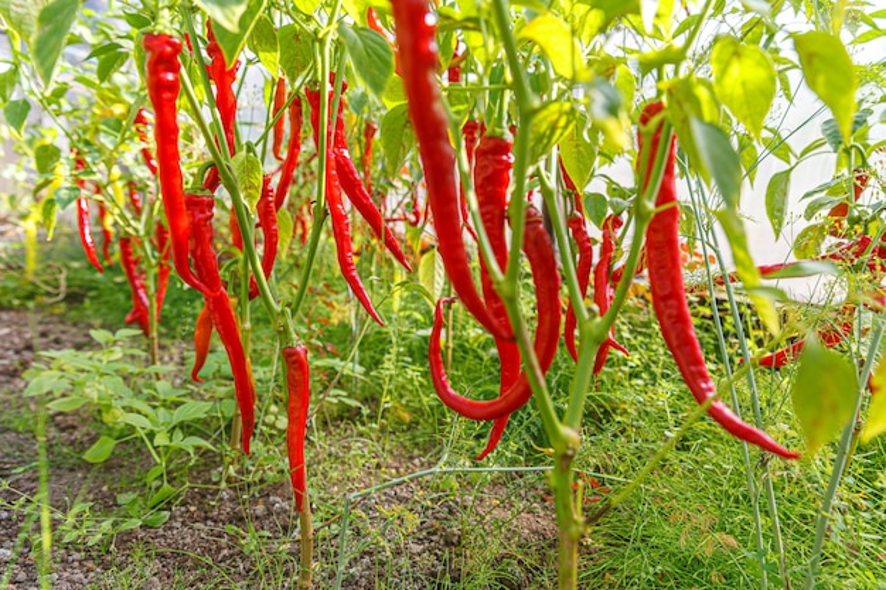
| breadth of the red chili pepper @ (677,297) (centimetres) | 1.9 |
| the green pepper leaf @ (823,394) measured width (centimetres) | 3.2 |
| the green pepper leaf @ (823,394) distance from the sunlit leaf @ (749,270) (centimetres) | 7.5 |
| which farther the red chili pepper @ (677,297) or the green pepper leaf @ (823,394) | red chili pepper |
